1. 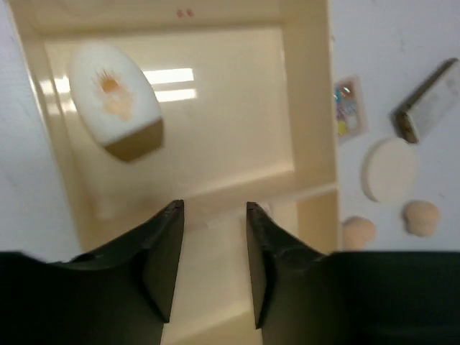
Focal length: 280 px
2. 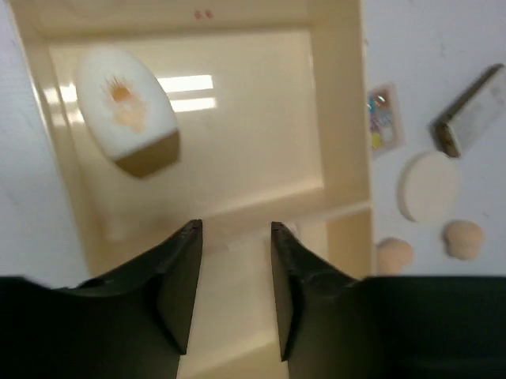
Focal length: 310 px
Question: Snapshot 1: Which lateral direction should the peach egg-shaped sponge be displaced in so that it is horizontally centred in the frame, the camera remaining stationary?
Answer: left

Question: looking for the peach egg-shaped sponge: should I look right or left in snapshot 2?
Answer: right

